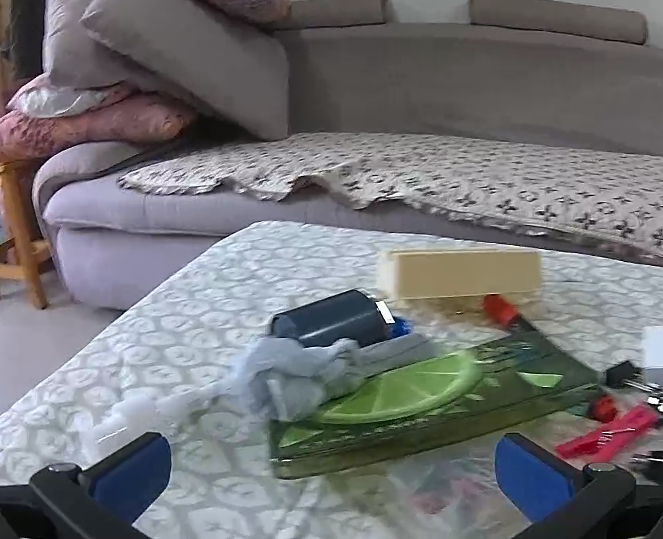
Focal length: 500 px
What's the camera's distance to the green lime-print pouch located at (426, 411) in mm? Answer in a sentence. In this image, the depth of the green lime-print pouch located at (426, 411) is roughly 167 millimetres.
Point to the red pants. I can't see the red pants here.
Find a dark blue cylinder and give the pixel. (329, 318)
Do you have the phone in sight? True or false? False.
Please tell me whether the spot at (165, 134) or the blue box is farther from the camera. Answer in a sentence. I can't spot any blue box.
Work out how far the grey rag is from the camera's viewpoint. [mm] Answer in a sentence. The grey rag sits 174 millimetres from the camera.
